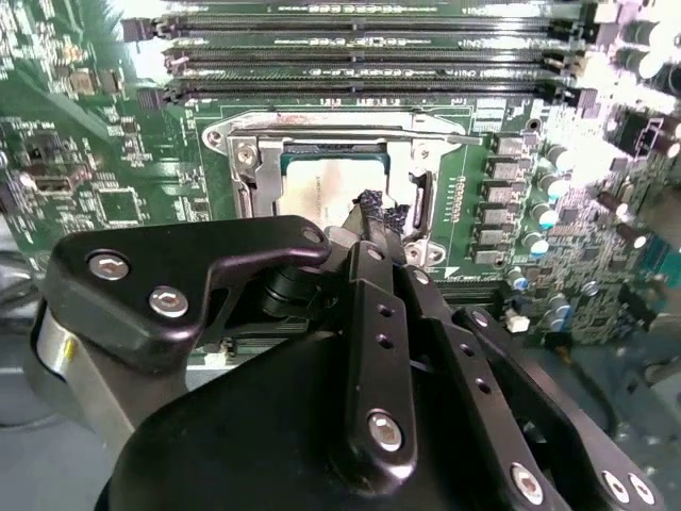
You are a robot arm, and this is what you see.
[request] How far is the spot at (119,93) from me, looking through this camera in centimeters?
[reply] roughly 15.5 cm
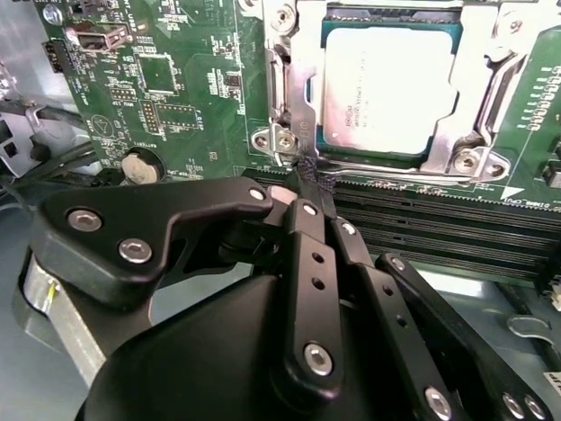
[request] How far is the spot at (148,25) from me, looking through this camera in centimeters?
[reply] roughly 13.7 cm
